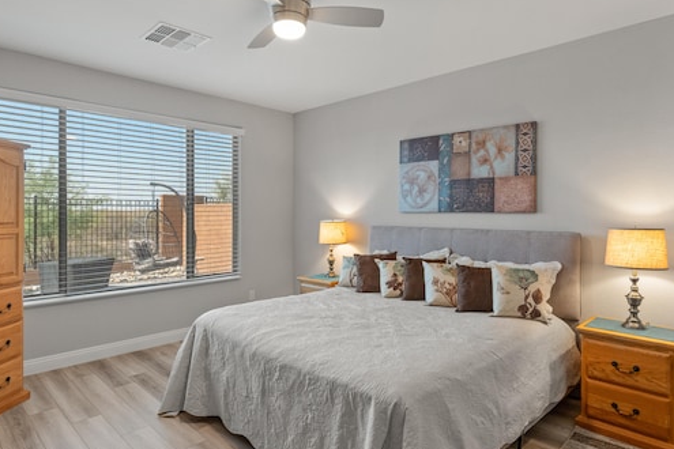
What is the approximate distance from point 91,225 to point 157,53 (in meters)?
1.64

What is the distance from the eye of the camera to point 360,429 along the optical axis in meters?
1.80

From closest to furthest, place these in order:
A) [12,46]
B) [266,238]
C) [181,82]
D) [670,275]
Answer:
[670,275]
[12,46]
[181,82]
[266,238]

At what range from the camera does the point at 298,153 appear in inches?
215

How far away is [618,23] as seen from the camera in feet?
9.73

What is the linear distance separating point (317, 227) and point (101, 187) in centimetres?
238

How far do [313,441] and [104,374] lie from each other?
2365 millimetres

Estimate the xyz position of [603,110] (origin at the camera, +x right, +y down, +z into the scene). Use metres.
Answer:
(1.88, -0.80, 3.11)

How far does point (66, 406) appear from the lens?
2888 mm

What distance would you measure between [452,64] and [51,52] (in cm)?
328

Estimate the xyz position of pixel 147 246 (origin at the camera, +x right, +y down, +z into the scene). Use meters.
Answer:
(-1.91, 0.23, 4.27)

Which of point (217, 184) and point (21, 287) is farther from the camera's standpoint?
point (217, 184)

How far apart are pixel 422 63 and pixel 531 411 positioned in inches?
110

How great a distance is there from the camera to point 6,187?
2.91m

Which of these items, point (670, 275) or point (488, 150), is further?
point (488, 150)

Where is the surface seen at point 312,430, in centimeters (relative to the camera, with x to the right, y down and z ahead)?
(-12, 99, 200)

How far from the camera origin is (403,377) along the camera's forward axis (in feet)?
5.99

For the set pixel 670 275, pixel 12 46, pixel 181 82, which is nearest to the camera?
pixel 670 275

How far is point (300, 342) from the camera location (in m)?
2.31

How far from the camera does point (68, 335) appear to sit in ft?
12.0

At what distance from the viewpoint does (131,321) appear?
13.4 feet

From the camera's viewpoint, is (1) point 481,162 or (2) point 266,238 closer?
(1) point 481,162

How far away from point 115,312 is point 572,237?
3.98 m
